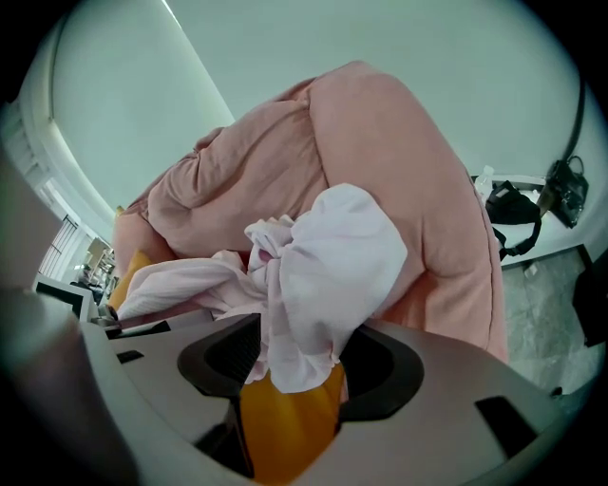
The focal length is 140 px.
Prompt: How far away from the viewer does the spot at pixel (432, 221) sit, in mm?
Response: That's 115 mm.

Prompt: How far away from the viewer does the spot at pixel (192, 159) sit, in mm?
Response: That's 193 mm.

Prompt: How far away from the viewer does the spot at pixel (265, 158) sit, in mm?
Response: That's 183 mm.

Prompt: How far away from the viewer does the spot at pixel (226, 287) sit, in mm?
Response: That's 144 mm.

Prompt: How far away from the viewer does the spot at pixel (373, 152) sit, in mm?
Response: That's 136 mm.

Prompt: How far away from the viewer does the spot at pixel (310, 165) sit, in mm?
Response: That's 203 mm.

